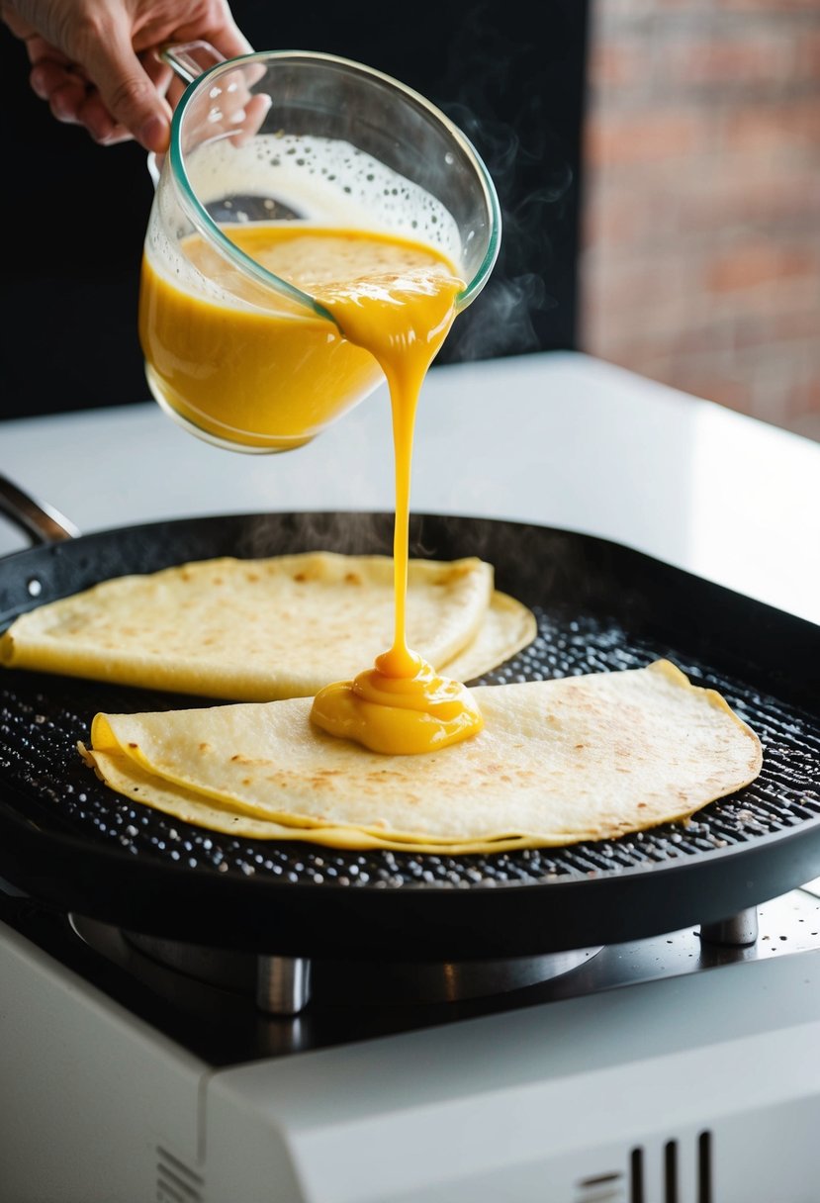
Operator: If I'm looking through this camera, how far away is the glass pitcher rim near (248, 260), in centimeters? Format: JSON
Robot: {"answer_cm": 77.3}
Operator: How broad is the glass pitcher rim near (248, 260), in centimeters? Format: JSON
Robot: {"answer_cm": 11.1}
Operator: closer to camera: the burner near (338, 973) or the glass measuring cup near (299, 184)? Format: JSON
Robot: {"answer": "burner"}
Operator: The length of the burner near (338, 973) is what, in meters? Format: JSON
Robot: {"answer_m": 0.164}
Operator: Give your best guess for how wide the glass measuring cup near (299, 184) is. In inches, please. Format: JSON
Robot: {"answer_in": 4.9}
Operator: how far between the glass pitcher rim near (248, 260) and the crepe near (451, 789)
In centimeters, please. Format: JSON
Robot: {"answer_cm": 18.3}
